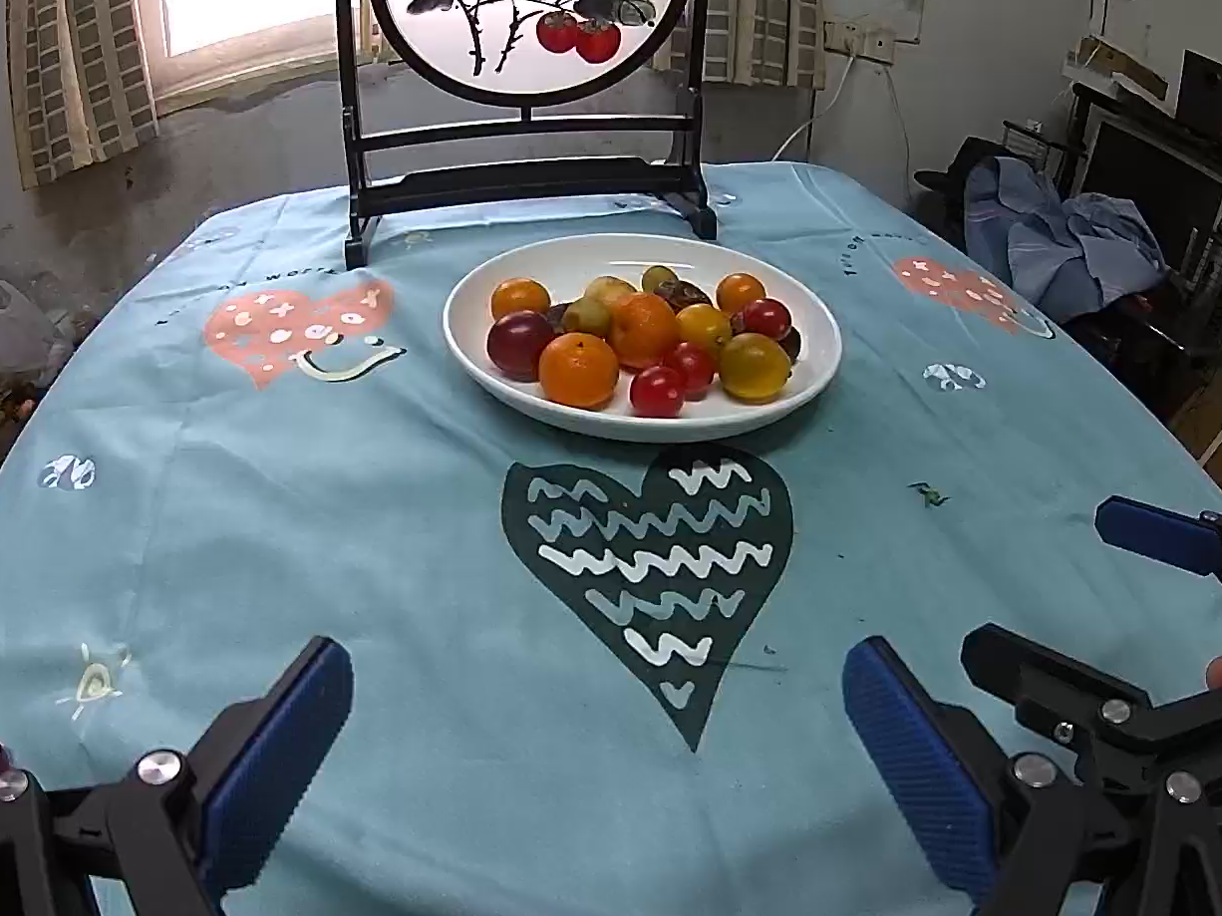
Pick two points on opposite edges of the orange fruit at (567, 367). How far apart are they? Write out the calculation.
Physical size ≈ 4.3 cm
Opposite edges: (540, 362), (617, 377)
Apparent size = √((617 - 540)² + (377 - 362)²) = 78 px
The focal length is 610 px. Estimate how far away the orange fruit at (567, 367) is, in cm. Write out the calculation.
Depth = focal length · physical size / apparent size = 610 · 4.3 / 78 = 33.6 cm
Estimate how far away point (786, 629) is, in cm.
24.7
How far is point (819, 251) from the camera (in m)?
0.535
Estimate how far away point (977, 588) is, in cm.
25.5
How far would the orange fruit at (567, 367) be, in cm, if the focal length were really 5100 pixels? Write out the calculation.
Depth = focal length · physical size / apparent size = 5100 · 4.3 / 78 = 281.2 cm
